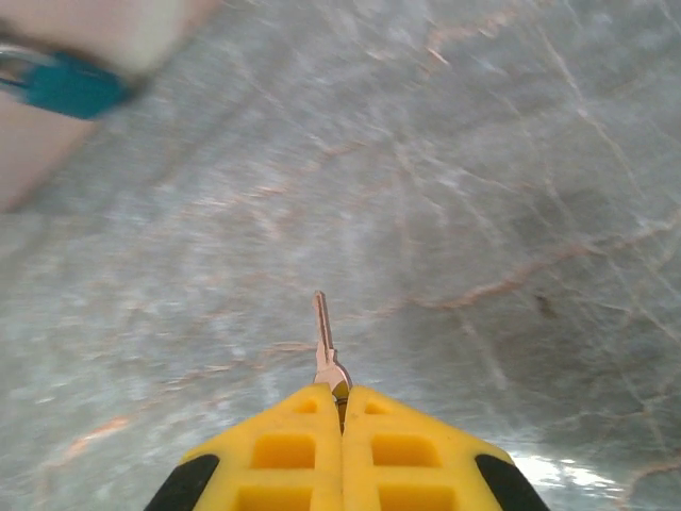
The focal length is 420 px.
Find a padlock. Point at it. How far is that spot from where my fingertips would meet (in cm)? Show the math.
Where the fingertips would meet: at (346, 408), depth ≈ 9.3 cm
Padlock: at (57, 82), depth ≈ 13.8 cm
Forward = object depth - fingertip depth = 13.8 - 9.3 = 4.5 cm
Right of the fingertips ≈ -9.6 cm
Down from the fingertips ≈ -9.2 cm
Distance = √(forward² + right² + down²) = √(4.5² + (-9.6)² + (-9.2)²) = 14.0 cm
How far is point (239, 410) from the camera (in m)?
0.152
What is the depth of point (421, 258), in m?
0.120
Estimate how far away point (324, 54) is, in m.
0.132
